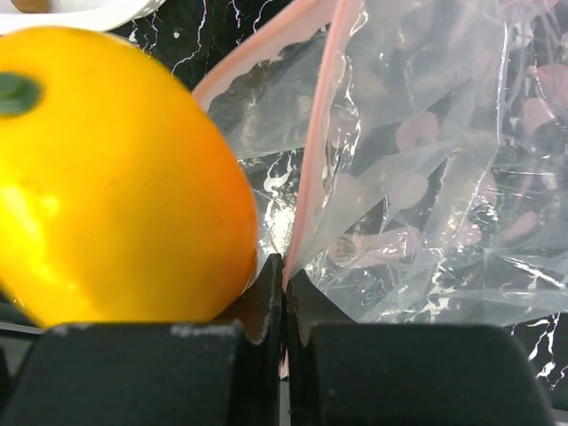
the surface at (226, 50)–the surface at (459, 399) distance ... 0.313 meters.
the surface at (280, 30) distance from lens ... 0.290 meters.
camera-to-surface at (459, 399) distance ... 0.030 meters.
